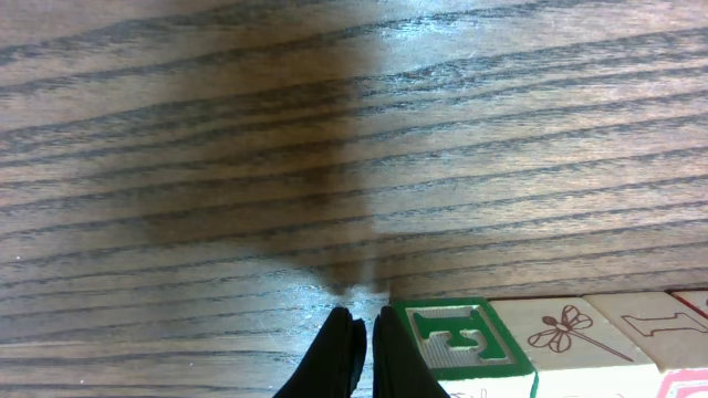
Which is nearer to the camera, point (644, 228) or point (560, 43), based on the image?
point (560, 43)

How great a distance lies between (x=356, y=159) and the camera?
9.2cm

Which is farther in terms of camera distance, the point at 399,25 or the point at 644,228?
the point at 644,228

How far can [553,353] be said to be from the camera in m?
0.09

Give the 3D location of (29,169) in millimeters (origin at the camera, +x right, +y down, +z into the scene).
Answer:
(-79, -7, 86)

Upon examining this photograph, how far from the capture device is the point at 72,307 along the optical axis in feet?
0.33

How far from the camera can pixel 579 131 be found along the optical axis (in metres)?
0.09

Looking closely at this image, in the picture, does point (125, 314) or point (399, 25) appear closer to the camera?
point (399, 25)

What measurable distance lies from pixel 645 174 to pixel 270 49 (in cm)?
10.6

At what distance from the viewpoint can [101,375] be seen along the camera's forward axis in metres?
0.11

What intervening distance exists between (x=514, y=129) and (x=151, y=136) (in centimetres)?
9.0

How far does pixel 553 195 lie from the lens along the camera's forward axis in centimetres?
10.0

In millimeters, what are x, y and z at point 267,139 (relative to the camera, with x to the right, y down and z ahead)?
(-22, -15, 88)

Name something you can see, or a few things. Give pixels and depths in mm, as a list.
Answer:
- dragonfly drawing (564, 331): 96 mm

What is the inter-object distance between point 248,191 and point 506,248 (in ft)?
0.24

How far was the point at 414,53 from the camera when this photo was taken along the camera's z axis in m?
0.08

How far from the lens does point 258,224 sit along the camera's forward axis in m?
0.10

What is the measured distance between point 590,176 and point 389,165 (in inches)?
2.22
